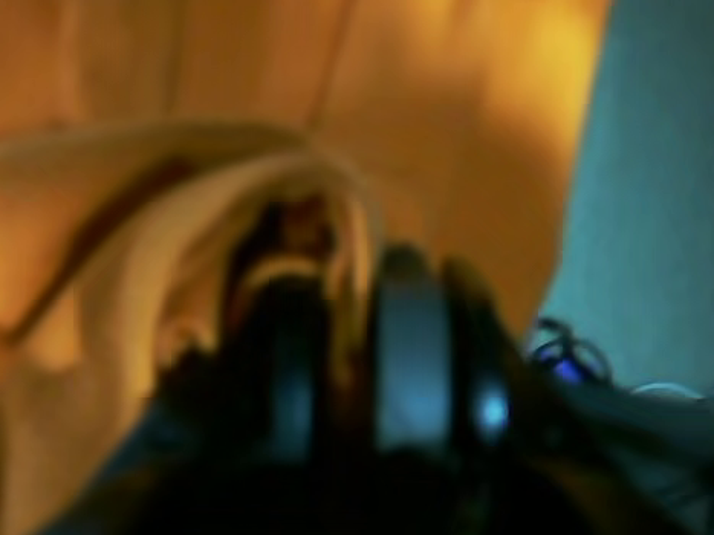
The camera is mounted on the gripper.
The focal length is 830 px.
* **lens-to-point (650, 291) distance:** 44.2 inches.
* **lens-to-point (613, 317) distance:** 43.5 inches.
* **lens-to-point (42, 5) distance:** 5.6 inches.
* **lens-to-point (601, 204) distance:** 43.3 inches.
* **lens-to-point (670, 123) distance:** 44.5 inches.
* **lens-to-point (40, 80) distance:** 5.6 inches.
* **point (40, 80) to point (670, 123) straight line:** 43.6 inches.
